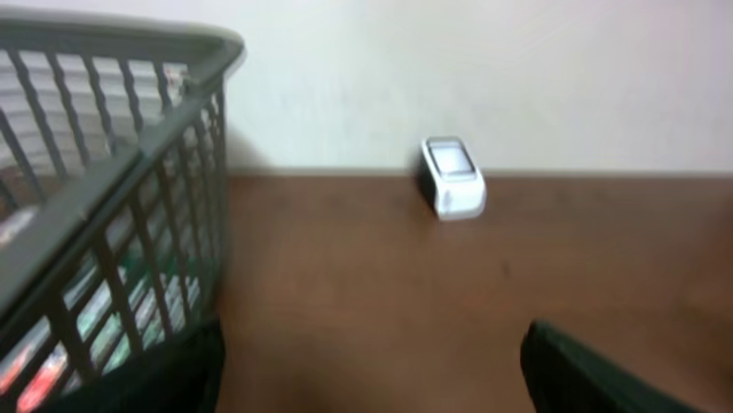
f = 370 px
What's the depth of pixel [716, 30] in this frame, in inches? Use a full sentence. The range from the camera to pixel [716, 30] is 25.8in.
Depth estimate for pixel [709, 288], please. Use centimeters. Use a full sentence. Measured from the camera, pixel [709, 288] is 54.4cm away.
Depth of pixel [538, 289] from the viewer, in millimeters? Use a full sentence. In camera coordinates, pixel [538, 289] has a depth of 512mm.
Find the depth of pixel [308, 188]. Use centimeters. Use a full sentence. The range from the camera to pixel [308, 188] is 65.5cm.
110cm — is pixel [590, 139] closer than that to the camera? Yes.
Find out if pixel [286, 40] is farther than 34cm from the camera Yes.
